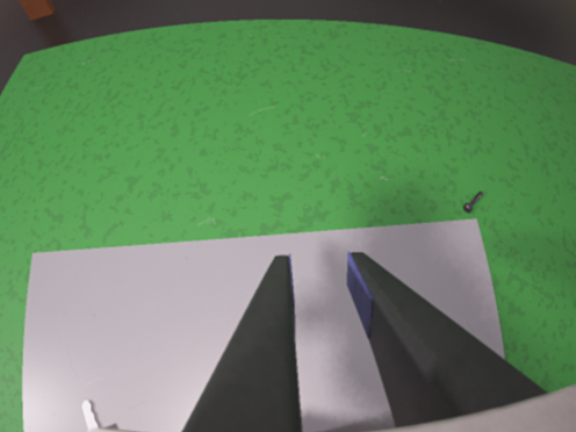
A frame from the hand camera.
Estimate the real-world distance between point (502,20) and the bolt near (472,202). About 179.3 cm.
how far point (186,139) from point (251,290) About 13.7 cm.
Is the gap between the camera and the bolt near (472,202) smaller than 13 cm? No.
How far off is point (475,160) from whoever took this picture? About 27.1 cm.
